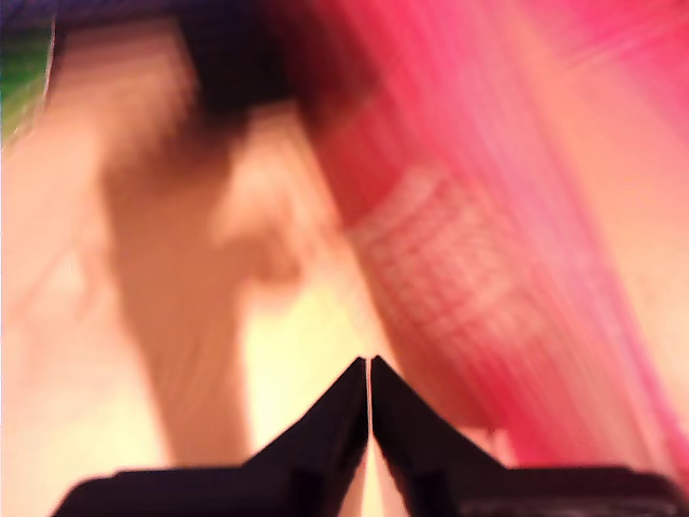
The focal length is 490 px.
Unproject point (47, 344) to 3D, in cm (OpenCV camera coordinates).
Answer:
(-16.8, 4.1, 26.7)

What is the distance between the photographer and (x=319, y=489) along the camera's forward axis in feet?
0.23

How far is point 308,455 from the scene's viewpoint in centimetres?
8.3

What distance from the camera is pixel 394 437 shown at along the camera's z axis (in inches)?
3.57

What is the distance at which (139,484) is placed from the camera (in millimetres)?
57

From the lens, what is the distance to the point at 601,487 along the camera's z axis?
0.177 feet

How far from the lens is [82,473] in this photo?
0.889 feet

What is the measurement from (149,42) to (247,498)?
11.91 inches

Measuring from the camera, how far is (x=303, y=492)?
0.202 ft

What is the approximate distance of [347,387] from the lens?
0.11 m

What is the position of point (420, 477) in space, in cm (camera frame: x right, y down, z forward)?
(1.0, 3.1, 7.3)

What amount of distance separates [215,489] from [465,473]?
0.03 metres

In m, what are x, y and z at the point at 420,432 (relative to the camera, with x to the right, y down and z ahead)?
(0.012, 0.030, 0.090)

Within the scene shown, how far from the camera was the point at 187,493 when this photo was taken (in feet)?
0.18
